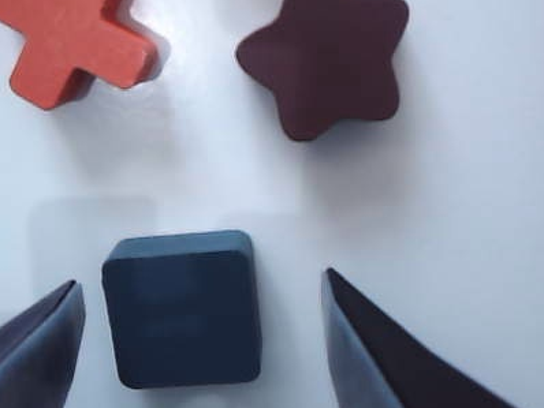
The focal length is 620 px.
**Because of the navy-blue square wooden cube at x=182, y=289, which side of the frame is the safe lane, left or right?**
right

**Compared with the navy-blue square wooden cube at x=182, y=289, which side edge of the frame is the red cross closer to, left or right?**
left

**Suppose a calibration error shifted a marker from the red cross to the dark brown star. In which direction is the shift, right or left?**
right

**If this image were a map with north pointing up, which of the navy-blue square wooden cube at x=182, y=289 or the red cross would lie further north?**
the red cross

